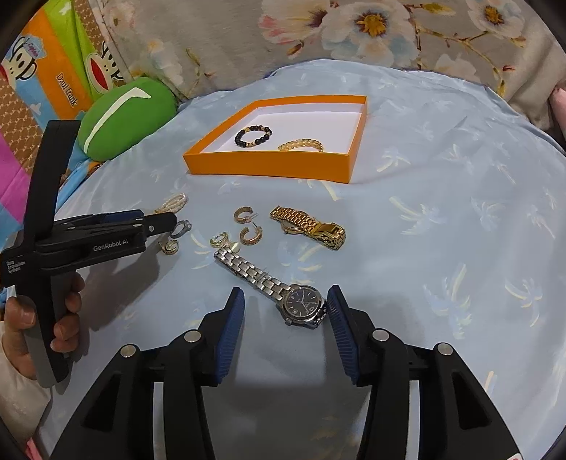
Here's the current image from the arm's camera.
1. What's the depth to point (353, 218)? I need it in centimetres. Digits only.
17.2
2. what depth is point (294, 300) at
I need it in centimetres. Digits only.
12.7
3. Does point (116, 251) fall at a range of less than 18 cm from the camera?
yep
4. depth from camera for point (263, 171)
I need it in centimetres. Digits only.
23.0
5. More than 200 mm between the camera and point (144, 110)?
yep
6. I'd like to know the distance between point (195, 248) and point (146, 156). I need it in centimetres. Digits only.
35.5
